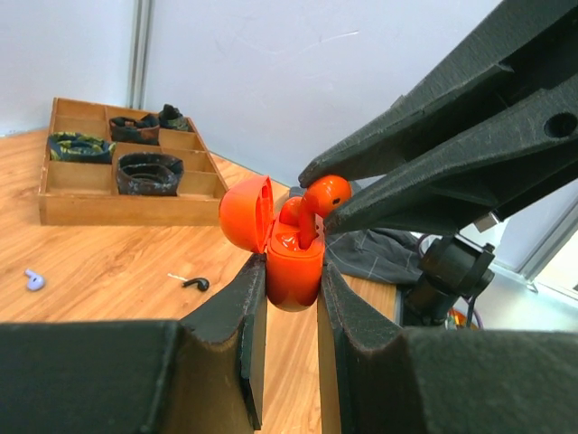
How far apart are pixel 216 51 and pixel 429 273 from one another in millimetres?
661

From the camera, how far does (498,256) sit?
79.8 centimetres

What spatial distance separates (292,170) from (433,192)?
2.450 ft

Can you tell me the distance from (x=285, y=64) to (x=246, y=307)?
0.763 m

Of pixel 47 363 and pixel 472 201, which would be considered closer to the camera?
pixel 47 363

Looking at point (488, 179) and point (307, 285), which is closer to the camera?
point (307, 285)

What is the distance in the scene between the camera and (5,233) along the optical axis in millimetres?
427

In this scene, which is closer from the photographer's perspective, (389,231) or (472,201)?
(472,201)

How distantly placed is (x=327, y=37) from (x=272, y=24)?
4.81 inches

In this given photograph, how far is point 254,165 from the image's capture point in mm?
889

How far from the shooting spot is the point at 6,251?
40.5 centimetres

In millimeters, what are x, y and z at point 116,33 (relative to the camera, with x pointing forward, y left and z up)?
(765, 390, 410)

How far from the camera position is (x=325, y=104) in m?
0.775

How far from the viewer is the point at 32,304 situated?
36.3 cm

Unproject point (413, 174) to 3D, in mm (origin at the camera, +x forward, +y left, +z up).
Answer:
(114, -38, 15)

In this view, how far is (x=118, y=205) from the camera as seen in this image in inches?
19.12

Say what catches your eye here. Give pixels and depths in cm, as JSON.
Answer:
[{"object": "lilac earbud", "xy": [34, 279], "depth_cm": 37.7}, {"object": "lid", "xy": [246, 212], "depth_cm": 11.7}, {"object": "black earbud", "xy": [200, 283], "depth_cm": 45.1}, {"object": "orange charging case", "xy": [293, 278], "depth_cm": 11.7}]

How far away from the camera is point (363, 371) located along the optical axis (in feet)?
0.149
